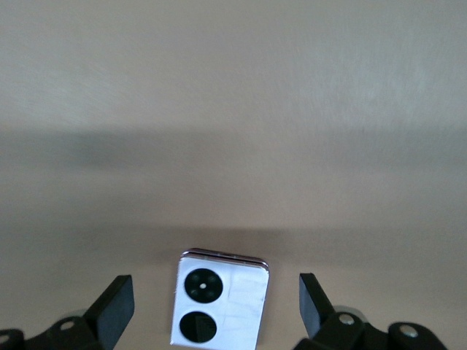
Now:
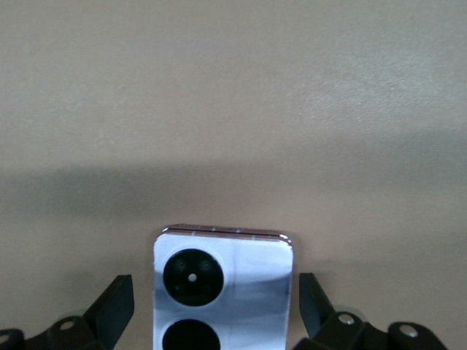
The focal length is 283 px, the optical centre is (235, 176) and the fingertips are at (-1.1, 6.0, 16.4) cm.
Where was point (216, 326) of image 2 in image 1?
[215, 316]
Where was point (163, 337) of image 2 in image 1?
[180, 320]
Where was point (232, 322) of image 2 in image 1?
[226, 315]
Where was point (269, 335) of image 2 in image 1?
[249, 325]
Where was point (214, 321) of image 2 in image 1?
[214, 313]
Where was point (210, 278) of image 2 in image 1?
[214, 286]
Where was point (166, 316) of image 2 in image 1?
[183, 307]
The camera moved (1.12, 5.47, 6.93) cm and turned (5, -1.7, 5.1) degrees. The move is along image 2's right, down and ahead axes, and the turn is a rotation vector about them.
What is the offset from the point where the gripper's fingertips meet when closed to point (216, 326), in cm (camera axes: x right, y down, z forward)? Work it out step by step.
Same point in image 1: (215, 316)
Lens distortion: small
With the camera's turn undone = (215, 316) rotated by (-5, 1.7, -5.1) degrees = (237, 349)
Disparity in y = 349 − 326 = 23 px
Pixels from centre = 349 − 176 = 173 px
Depth = (focal length × move down − pixels from centre × move ahead) ÷ disparity = (283 × 5.47 − 173 × 6.93) ÷ 23 = (1548.01 − 1198.89) ÷ 23 = 349.12 ÷ 23 = 15.2 cm
Right of the camera = (x − centre x) × depth ÷ focal length = (216 − 235) × 15.2 ÷ 283 = -1.0 cm
Down from the camera = (y − centre y) × depth ÷ focal length = (326 − 176) × 15.2 ÷ 283 = 8.1 cm
From the fingertips = (right, down, depth) − fingertips = (-1.0, 8.1, 15.2) − (-1.1, 6.0, 16.4) = (0.1, 2.1, -1.2) cm
Would the fingertips close on that exact spot? no
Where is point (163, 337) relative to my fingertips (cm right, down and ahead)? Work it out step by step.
Same point in image 1: (180, 320)
Lens distortion: small
With the camera's turn undone = (180, 320) rotated by (-5, 1.7, -5.1) degrees = (201, 356)
Disparity in x = 201 − 163 = 38 px
Pixels from centre = 201 − 235 = -34 px
Depth = (focal length × move right − pixels from centre × move ahead) ÷ disparity = (283 × 1.12 − (-34) × 6.93) ÷ 38 = (316.96 − (-235.62)) ÷ 38 = 552.58 ÷ 38 = 14.5 cm
Right of the camera = (x − centre x) × depth ÷ focal length = (163 − 235) × 14.5 ÷ 283 = -3.7 cm
Down from the camera = (y − centre y) × depth ÷ focal length = (337 − 176) × 14.5 ÷ 283 = 8.2 cm
From the fingertips = (right, down, depth) − fingertips = (-3.7, 8.2, 14.5) − (-1.1, 6.0, 16.4) = (-2.6, 2.2, -1.9) cm
Would the fingertips close on that exact spot? no
